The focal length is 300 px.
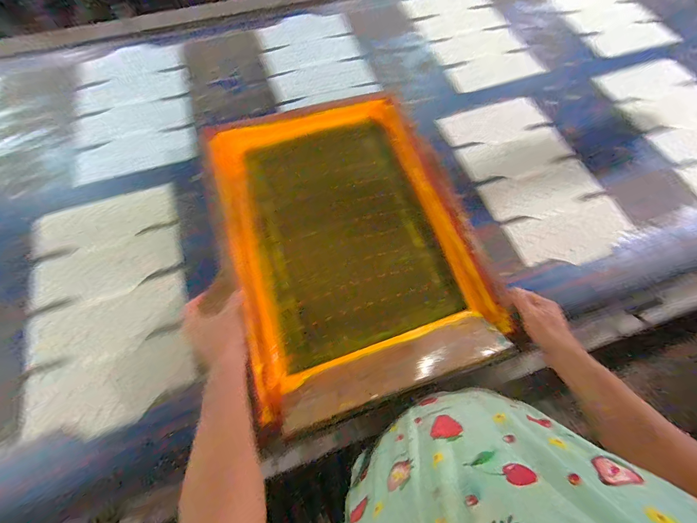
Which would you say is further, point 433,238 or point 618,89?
point 618,89

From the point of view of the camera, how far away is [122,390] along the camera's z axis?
0.54m

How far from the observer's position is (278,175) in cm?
72.9

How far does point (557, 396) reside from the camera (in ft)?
1.56

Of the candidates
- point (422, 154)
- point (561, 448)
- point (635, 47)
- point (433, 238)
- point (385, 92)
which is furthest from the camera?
point (635, 47)

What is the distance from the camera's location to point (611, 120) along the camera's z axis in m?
0.78

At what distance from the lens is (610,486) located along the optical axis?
261mm

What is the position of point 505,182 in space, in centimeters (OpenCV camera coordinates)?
(38.1, -19.2, 73.4)

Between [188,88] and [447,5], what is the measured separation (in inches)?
34.99

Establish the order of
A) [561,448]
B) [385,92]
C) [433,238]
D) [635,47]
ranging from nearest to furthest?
[561,448]
[433,238]
[385,92]
[635,47]

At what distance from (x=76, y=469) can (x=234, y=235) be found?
1.532 feet

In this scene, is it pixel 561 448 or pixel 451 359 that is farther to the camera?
pixel 451 359

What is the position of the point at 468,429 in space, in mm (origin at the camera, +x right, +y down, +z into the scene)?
(148, 208, 374)

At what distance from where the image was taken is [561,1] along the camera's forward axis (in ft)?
4.59

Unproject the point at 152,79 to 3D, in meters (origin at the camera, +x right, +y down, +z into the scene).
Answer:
(-0.574, -0.531, 0.880)

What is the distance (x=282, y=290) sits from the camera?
617 mm

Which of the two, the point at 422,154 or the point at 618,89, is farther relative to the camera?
the point at 618,89

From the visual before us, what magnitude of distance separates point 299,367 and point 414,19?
1206mm

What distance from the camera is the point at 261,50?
3.113ft

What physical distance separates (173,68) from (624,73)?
1.53m

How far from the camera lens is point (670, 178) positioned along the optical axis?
0.75 metres

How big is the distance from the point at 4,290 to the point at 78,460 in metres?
0.49

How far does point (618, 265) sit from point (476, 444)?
58.9 cm
